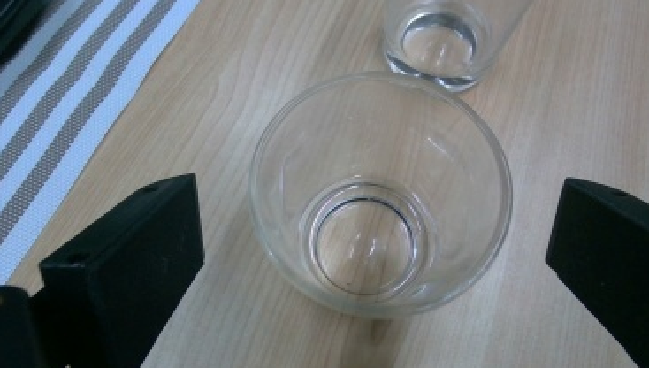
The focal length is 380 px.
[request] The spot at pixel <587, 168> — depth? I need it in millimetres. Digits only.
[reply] 194
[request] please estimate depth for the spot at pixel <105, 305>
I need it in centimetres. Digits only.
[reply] 6.2
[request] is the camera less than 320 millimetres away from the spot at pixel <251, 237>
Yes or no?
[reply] Yes
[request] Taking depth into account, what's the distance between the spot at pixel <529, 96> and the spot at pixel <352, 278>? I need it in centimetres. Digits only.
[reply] 14.3
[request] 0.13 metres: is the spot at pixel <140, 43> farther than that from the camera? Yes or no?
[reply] Yes
